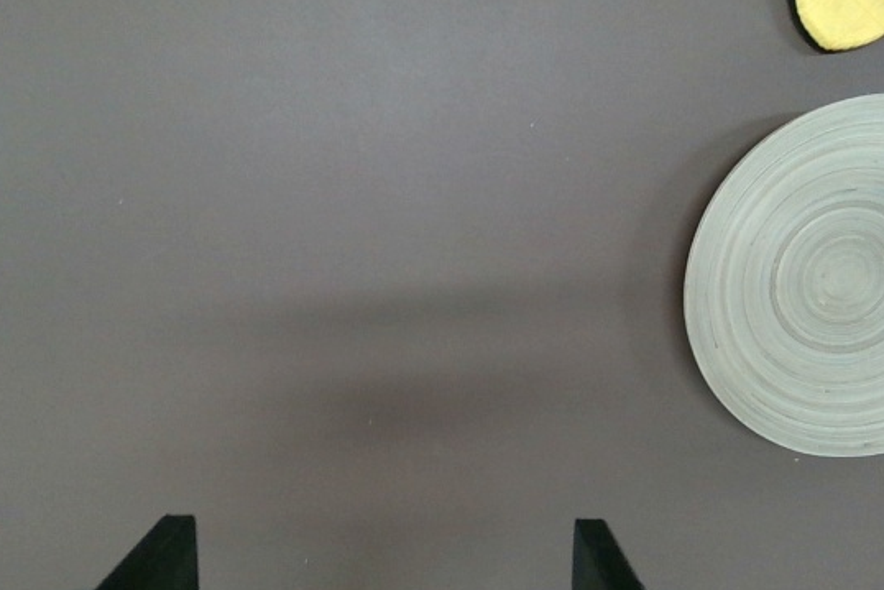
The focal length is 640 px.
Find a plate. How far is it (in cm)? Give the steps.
Pixel: (815, 286)
Edge pixels: (816, 110), (816, 454)
Span in pixels = 454 - 110 = 344 px
Physical span ≈ 28.6 cm
Depth = focal length * physical span / span in pixels = 640 * 28.6 / 344 = 53.2 cm
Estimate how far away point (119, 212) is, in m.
0.528
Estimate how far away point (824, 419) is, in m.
0.542
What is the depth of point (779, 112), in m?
0.518
